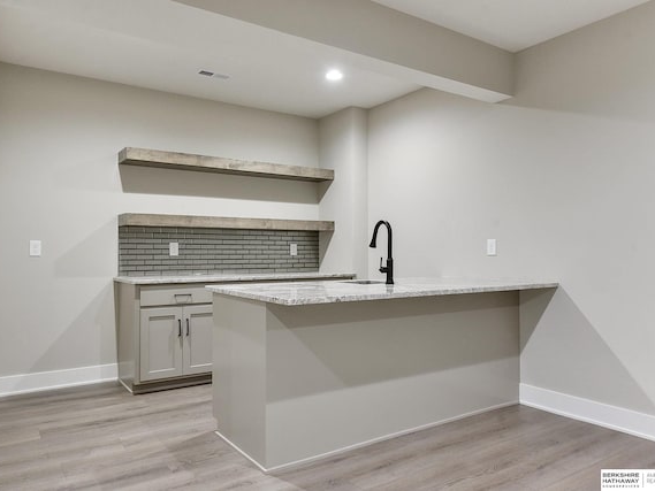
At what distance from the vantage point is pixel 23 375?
3.67 metres

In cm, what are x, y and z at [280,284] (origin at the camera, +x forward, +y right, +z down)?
(299, -29, 24)

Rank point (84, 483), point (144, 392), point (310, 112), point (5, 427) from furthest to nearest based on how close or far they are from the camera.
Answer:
point (310, 112) > point (144, 392) > point (5, 427) > point (84, 483)

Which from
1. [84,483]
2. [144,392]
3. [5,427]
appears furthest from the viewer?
[144,392]

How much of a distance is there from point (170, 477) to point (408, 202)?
2952 millimetres

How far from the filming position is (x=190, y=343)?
12.6ft

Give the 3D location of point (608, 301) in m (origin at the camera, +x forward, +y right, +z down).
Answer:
(3.02, 1.70, 0.34)

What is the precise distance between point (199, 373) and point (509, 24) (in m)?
3.32

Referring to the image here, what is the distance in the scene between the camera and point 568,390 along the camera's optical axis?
3.23 meters

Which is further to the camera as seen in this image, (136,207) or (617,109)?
(136,207)

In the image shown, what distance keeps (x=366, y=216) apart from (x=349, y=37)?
89.9 inches

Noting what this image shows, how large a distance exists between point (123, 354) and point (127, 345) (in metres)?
0.16

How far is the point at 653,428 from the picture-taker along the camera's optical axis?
9.22 feet

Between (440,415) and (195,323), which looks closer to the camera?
(440,415)

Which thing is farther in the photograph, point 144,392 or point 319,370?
point 144,392

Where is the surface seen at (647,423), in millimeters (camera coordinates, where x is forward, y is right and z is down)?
(2835, 1820, 1016)

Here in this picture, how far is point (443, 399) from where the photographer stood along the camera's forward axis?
3025 millimetres

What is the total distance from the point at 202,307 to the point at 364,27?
2.38 metres

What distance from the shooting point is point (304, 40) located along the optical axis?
2.60 m

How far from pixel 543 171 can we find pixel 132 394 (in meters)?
3.34

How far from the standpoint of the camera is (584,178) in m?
3.13

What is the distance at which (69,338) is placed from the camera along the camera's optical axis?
151 inches

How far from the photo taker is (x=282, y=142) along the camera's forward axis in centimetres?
499
